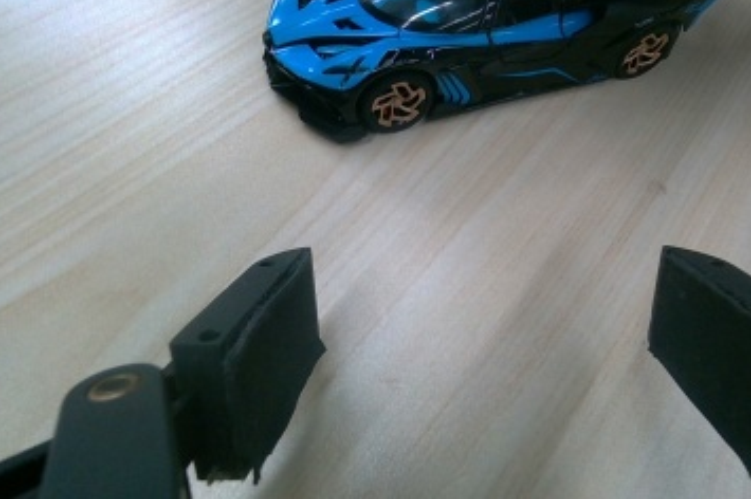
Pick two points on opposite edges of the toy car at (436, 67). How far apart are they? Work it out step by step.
True size ≈ 13.4 cm
Edge pixels: (267, 67), (652, 67)
Size in pixels = 652 - 267 = 385 px
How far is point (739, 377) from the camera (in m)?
0.071
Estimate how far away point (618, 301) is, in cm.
12.6
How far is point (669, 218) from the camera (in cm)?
14.0
